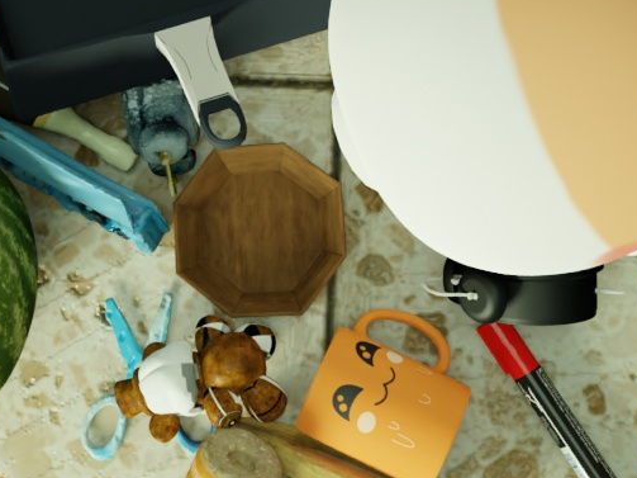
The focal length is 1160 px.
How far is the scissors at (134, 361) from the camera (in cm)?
86.3
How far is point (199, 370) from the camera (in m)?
0.790
